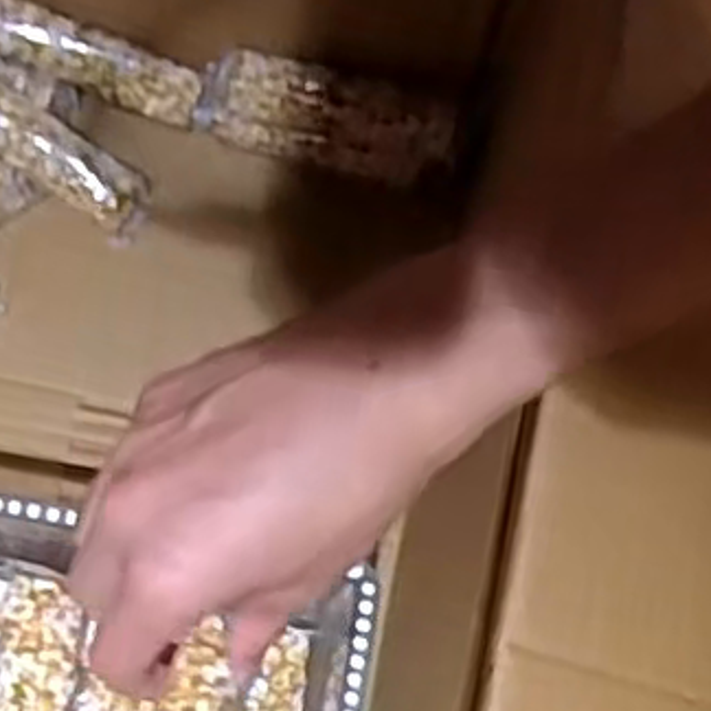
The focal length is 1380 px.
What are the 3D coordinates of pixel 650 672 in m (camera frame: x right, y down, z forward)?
(0.089, 0.095, 0.411)

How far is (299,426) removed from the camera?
1.229 feet

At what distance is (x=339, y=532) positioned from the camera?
0.377m

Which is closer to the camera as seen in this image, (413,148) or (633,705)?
(633,705)

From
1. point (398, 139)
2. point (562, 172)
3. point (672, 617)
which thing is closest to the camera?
point (562, 172)

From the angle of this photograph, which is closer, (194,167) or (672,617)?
(672,617)

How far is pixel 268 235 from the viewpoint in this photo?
65.9 centimetres

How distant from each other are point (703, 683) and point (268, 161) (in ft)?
1.166

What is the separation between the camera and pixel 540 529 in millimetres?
399

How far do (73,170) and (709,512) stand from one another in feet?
1.122

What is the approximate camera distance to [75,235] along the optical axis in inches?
25.81

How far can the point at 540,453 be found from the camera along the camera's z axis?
0.404 meters

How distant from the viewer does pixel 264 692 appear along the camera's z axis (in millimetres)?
523

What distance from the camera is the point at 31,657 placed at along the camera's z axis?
48.9 cm

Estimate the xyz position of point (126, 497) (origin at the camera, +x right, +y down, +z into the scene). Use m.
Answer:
(-0.065, 0.040, 0.390)

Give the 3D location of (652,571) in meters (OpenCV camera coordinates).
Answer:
(0.091, 0.066, 0.420)

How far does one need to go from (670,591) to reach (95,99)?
1.253ft

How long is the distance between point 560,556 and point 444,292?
0.088 meters

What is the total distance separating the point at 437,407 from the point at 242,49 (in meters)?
0.314

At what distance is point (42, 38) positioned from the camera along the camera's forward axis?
0.647 m

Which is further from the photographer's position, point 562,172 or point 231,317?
point 231,317

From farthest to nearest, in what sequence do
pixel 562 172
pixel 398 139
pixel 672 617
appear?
pixel 398 139
pixel 672 617
pixel 562 172

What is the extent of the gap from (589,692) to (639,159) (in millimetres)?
151
